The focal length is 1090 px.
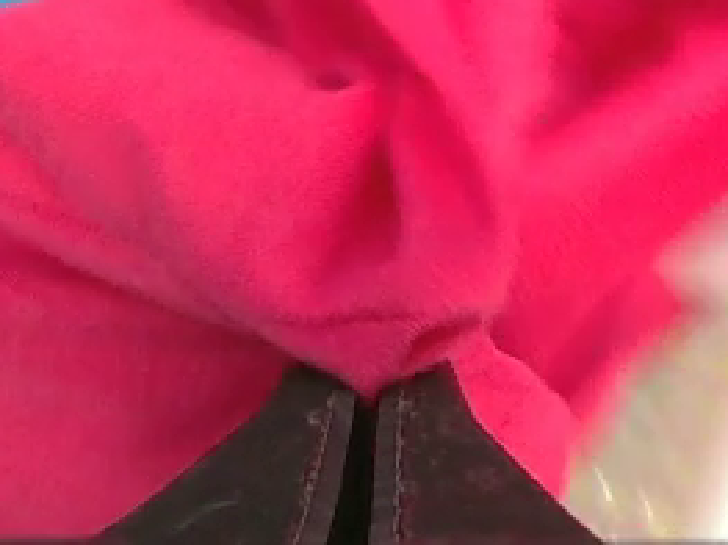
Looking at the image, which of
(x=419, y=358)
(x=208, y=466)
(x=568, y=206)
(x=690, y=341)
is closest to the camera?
(x=208, y=466)

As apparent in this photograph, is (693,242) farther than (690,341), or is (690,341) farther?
(690,341)

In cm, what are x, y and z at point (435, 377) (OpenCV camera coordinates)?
(0.8, 1.1, 11.9)

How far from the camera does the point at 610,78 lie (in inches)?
6.71

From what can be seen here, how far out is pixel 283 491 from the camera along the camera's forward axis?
8.9 centimetres

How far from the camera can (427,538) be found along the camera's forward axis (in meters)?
0.079

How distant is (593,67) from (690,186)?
0.082ft

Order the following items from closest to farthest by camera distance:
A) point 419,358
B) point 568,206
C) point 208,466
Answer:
point 208,466 → point 419,358 → point 568,206

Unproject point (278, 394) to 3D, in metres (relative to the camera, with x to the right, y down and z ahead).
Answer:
(-0.009, 0.013, 0.116)

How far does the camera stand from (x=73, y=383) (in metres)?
0.134

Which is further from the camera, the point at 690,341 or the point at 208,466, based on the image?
the point at 690,341

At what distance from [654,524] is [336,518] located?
125mm

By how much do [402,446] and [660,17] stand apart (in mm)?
100

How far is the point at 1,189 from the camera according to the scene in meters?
0.134

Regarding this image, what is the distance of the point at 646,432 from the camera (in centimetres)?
20.5

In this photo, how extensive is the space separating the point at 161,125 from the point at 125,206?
0.010 m

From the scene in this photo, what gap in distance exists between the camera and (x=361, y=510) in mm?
92

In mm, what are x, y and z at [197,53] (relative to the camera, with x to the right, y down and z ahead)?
(-20, -27, 132)

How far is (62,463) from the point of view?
134mm

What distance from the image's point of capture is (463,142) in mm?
127

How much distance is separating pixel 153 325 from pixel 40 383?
0.052 ft
